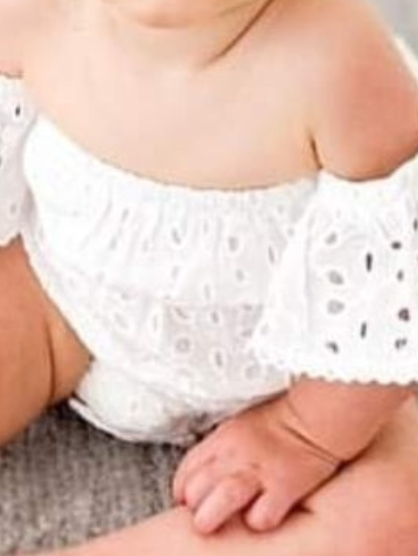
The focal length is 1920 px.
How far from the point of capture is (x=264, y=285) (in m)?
0.91

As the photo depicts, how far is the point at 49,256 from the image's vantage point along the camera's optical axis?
38.4 inches

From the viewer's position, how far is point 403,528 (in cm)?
94

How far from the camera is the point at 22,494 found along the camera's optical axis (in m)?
1.01

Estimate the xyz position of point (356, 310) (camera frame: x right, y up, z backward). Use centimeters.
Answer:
(7, -1, -89)

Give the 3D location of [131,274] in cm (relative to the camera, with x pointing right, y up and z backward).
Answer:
(-4, 0, -92)

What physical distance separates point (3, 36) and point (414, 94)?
0.21 meters

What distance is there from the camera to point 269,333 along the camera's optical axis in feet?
2.94

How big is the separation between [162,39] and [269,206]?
3.7 inches

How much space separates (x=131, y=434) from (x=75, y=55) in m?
0.22

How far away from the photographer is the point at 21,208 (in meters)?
0.99

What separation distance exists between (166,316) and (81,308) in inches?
2.2

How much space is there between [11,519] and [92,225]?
6.8 inches

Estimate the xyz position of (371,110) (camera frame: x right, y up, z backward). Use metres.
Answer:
(0.07, 0.08, -0.87)

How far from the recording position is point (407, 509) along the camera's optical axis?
944 millimetres

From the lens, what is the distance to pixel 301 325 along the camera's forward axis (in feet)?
2.91

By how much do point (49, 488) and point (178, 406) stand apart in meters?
0.09

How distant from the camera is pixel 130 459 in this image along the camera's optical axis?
1036mm
